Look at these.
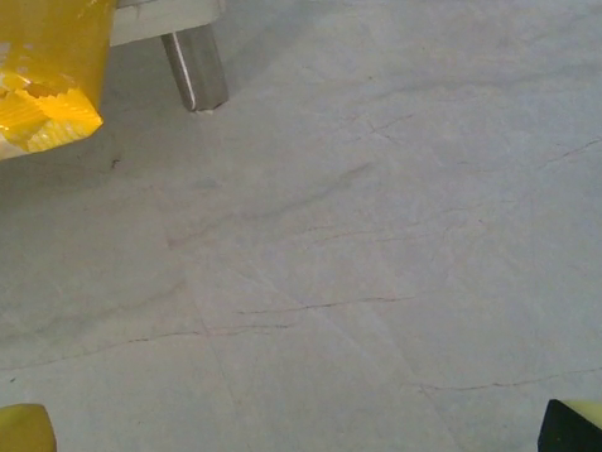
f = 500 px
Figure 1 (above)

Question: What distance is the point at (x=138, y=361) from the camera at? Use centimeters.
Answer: Maybe 17.2 centimetres.

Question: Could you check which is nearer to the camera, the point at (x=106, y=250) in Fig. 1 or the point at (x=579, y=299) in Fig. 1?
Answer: The point at (x=579, y=299) in Fig. 1 is closest.

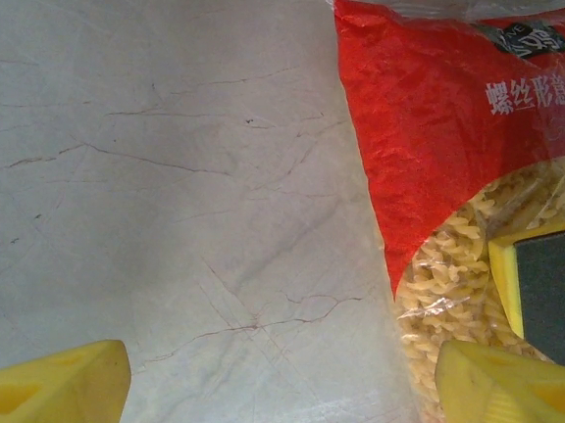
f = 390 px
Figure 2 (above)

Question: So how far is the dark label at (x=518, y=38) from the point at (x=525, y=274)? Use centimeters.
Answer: Roughly 11.3 centimetres in a straight line.

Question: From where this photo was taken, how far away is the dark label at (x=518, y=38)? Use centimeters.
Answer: 17.4 centimetres from the camera.

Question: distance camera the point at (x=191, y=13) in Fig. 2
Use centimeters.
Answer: I'd estimate 17.4 centimetres.

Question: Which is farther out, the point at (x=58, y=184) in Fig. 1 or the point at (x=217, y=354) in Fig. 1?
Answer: That's the point at (x=58, y=184) in Fig. 1.

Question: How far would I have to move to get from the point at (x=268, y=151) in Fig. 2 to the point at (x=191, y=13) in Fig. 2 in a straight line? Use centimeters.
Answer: I'd say 7.1 centimetres.

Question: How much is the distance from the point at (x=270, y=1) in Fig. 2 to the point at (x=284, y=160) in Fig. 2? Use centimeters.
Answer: Roughly 7.8 centimetres in a straight line.

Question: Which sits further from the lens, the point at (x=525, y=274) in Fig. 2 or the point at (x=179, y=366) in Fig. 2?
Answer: The point at (x=179, y=366) in Fig. 2 sits farther back.

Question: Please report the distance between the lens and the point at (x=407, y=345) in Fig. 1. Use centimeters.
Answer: Close to 16.6 centimetres.

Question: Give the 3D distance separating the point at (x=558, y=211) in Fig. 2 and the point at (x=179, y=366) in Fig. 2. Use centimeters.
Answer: I get 17.3 centimetres.

